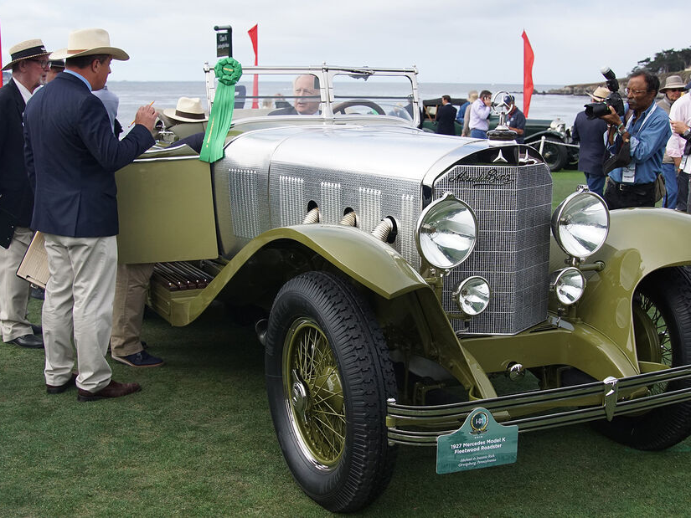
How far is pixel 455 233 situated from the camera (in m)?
2.83

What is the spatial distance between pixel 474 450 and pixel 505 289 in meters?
0.89

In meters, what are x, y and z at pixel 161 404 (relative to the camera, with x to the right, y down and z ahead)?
(-0.98, 0.78, 3.89)

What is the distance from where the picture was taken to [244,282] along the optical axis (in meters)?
3.67

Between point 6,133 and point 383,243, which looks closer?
point 383,243

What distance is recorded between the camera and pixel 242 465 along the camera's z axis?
3189 millimetres

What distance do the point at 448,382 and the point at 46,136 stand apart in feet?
7.53

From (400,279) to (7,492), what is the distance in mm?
1814

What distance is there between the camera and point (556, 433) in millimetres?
3555

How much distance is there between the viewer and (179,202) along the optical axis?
4.25 metres

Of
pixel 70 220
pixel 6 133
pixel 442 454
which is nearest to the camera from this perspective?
pixel 442 454

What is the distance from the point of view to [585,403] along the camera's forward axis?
2.81m

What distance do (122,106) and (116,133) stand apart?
17293 millimetres

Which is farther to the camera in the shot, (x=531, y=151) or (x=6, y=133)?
(x=6, y=133)

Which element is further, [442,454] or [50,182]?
[50,182]

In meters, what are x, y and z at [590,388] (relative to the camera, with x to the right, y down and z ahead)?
(0.87, 0.46, 2.55)

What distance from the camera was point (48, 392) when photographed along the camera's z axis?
4.05 meters

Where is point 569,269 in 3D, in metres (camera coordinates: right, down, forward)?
(0.98, 0.05, 3.13)

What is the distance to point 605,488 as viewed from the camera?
2987 mm

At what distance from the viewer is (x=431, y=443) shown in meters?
2.41

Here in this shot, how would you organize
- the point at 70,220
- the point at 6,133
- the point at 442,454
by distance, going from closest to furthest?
the point at 442,454 < the point at 70,220 < the point at 6,133

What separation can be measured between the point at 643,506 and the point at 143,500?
6.48 ft

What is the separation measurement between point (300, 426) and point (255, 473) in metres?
0.29
